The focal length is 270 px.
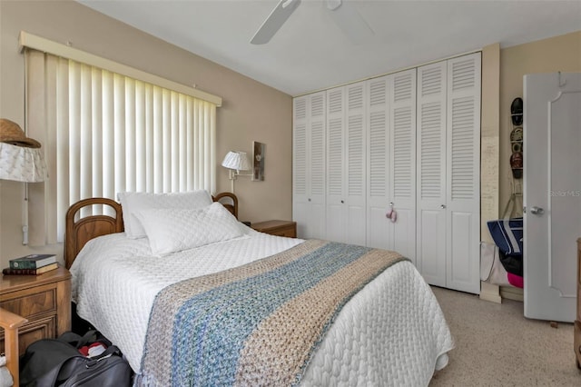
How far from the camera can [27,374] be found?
1273 mm

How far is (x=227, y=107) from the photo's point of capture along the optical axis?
125 inches

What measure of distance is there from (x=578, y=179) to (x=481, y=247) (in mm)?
930

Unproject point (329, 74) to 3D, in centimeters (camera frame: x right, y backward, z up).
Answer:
(48, -331, 146)

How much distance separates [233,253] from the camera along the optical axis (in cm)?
184

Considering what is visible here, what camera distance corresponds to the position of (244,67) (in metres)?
3.14

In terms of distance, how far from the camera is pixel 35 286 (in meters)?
1.45

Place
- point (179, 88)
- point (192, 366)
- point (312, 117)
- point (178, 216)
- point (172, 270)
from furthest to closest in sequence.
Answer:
point (312, 117)
point (179, 88)
point (178, 216)
point (172, 270)
point (192, 366)

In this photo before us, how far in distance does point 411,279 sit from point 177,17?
2621 millimetres

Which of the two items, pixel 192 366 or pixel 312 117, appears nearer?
pixel 192 366

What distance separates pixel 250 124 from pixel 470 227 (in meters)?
2.75

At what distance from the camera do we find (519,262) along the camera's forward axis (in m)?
2.40

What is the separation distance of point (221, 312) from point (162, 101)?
2199 mm

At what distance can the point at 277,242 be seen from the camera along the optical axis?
7.19ft

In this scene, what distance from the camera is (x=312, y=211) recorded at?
157 inches

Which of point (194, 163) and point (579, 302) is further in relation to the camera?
point (194, 163)

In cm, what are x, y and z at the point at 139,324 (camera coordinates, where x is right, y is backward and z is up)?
(-71, -128, -62)

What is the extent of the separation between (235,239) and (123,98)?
1488mm

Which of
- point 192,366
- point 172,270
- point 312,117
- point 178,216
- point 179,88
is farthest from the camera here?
point 312,117

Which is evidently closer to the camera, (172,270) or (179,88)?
(172,270)

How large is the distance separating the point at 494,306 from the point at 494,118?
1794 millimetres

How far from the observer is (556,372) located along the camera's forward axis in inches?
66.2

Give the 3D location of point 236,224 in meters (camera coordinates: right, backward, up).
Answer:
(-0.47, -2.36, -0.27)
